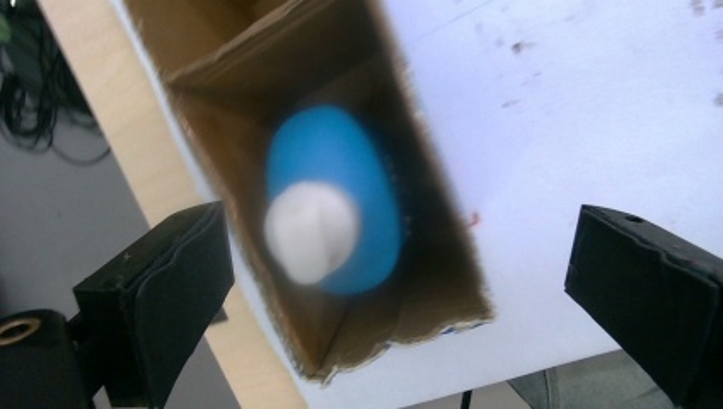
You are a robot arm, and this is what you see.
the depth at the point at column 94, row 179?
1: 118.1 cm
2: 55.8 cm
1
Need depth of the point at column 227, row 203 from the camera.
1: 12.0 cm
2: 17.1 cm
2
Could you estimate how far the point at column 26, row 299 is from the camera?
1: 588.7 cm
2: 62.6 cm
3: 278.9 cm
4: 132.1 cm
4
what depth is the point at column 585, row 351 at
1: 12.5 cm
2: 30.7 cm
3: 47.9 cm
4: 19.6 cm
2
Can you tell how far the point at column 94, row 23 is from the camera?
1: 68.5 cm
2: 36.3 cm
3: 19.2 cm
2
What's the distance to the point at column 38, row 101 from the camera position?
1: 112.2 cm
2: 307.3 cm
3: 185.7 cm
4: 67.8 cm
1
